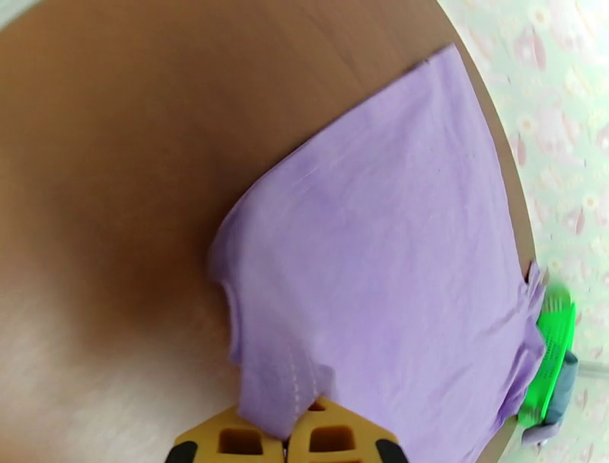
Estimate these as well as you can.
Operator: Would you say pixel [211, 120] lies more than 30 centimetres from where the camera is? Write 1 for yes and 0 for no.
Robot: 0
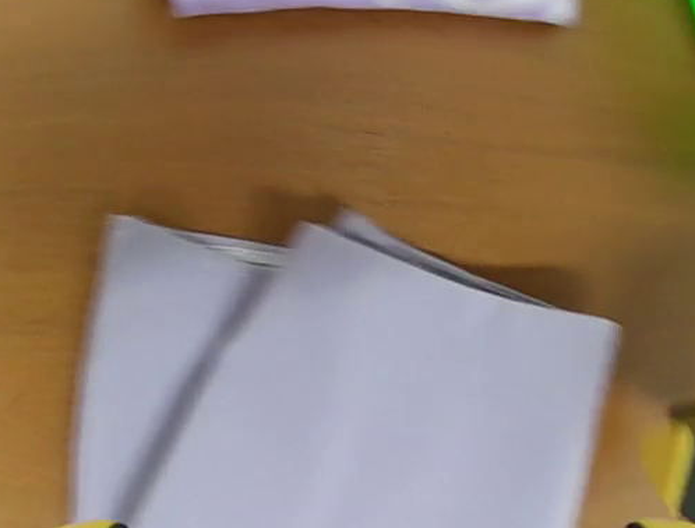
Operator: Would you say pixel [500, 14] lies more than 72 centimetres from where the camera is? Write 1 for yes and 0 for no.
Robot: 0
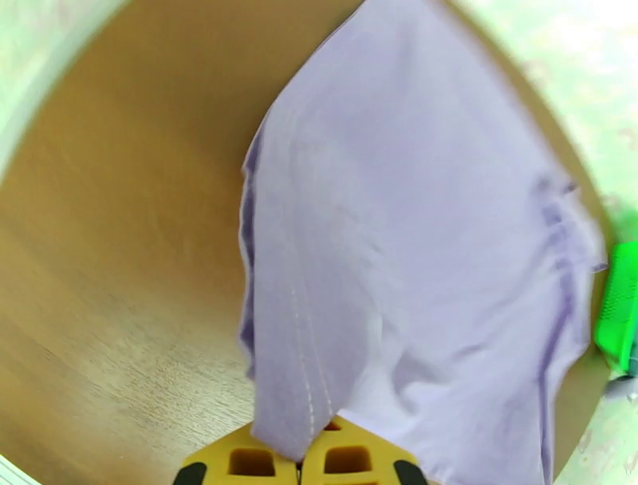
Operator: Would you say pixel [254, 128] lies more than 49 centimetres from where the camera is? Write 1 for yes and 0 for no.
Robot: 0
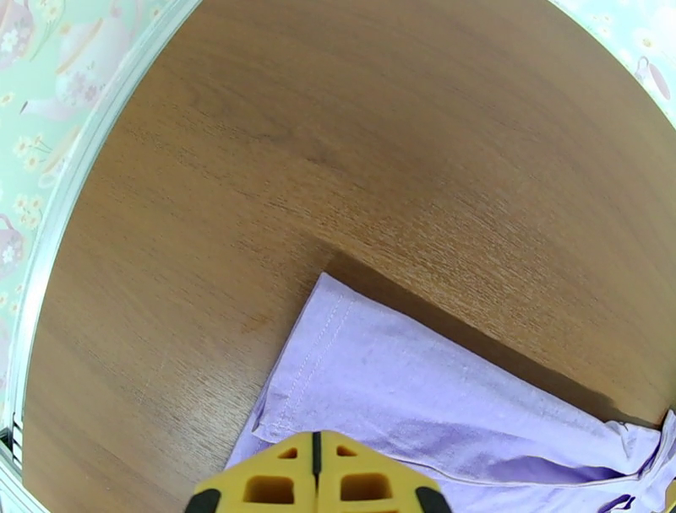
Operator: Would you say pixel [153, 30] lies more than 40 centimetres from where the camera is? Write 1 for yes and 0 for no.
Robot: 0
